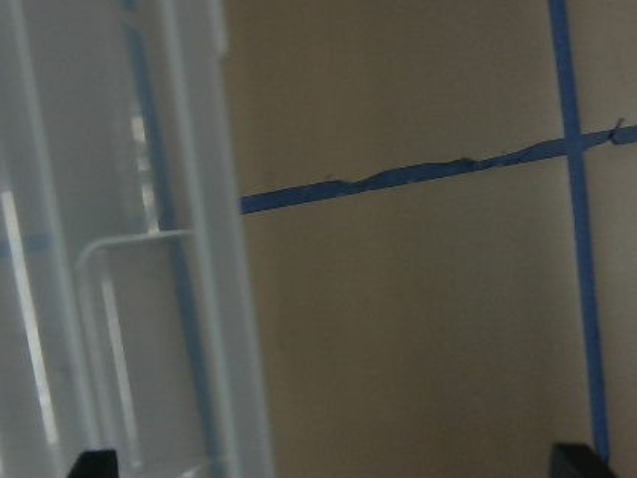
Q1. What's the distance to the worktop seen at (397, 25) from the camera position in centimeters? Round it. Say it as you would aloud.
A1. Thirty-nine centimetres

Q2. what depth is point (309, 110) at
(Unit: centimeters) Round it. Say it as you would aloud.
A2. Forty centimetres

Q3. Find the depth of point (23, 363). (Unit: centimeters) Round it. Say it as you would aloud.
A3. Forty-two centimetres

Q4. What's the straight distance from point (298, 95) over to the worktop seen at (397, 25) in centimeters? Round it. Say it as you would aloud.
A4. Seven centimetres

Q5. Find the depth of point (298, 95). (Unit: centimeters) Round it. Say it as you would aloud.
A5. Forty centimetres

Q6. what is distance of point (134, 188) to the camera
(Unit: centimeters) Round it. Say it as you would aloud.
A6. Forty centimetres

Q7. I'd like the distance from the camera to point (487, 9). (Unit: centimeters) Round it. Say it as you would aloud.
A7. Thirty-nine centimetres

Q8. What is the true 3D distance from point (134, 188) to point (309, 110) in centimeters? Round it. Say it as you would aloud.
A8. Eleven centimetres

